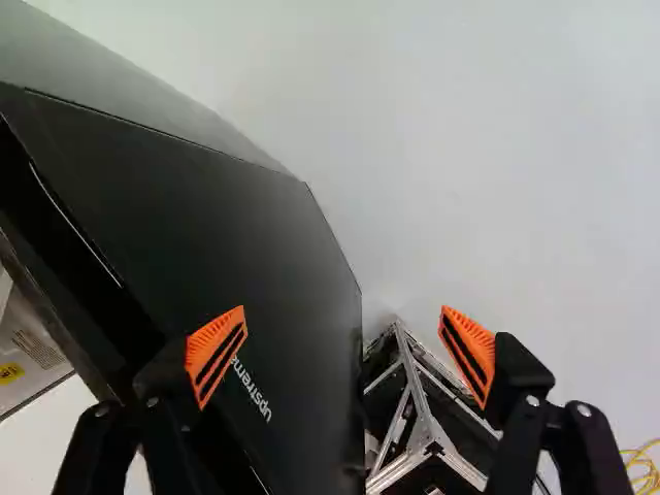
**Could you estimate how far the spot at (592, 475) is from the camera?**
Around 3.0 in.

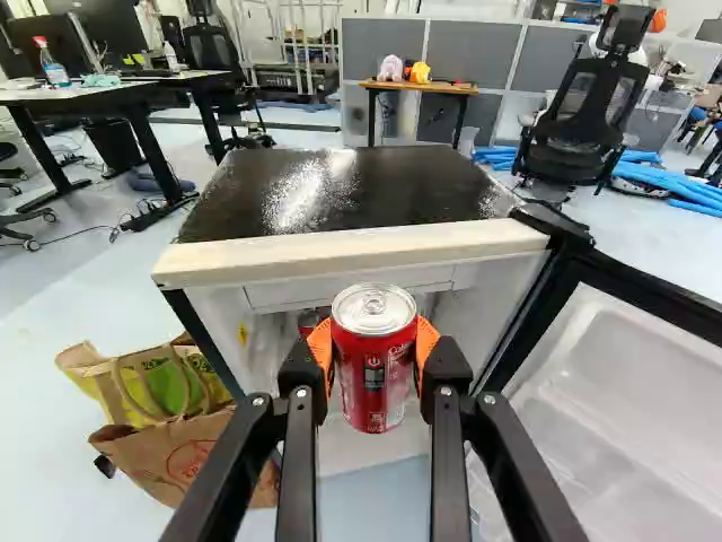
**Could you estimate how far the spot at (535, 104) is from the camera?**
Around 105.6 in.

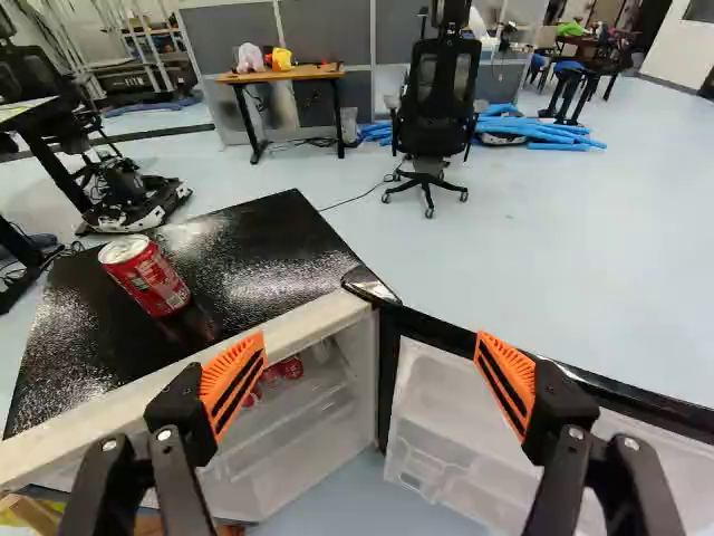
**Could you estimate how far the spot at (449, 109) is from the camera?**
Around 62.7 in.

